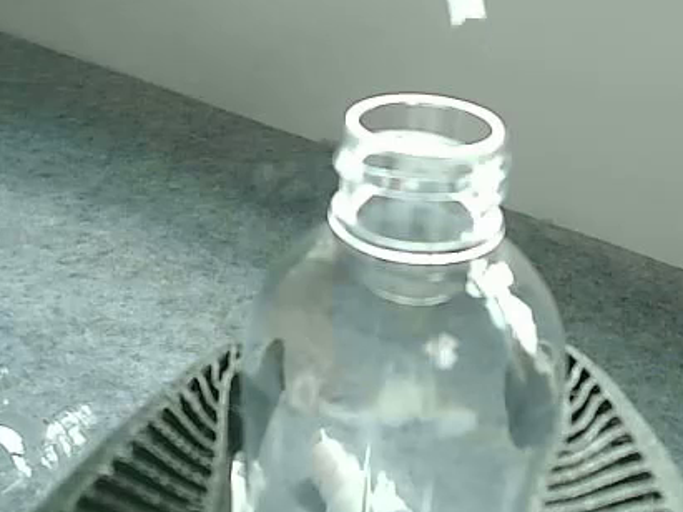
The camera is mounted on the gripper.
What's the distance from my viewpoint to pixel 424,27? I need it in mm. Number only.
=> 445
In this image, is pixel 256,4 over 220 millimeters away from the camera? (Y/N)
=> Y
Tell me the distance from the camera to pixel 620,112. I need it in mm. Number only.
=> 412
In three-dimensional space, how far apart are pixel 241,200 and pixel 256,4? I need it in mm. Number only.
=> 151
What distance is pixel 218,233 from the camera at? I need it in mm. Number only.
=> 395
Could you estimate how far pixel 241,200 is from the camera? I need it in mm. Number only.
=> 428
At what distance from the camera does pixel 502,98 appear? I need it in mm. Number only.
=> 441
